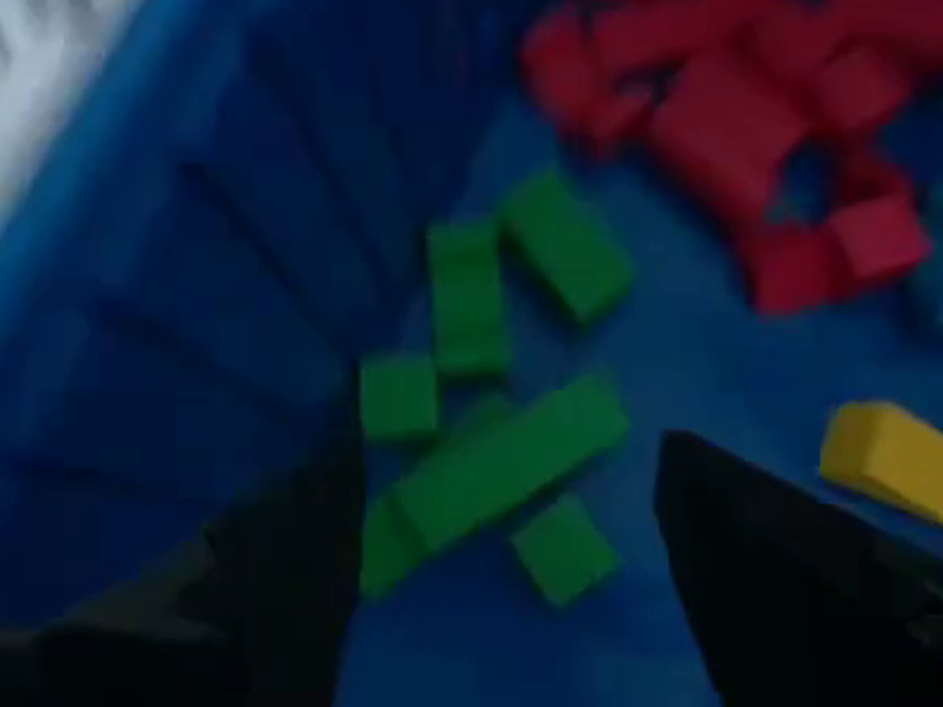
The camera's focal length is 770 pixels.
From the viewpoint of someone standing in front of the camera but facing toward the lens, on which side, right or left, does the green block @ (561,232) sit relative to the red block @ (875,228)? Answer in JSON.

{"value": "right"}

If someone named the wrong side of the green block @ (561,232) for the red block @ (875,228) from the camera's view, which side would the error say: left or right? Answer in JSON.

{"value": "left"}

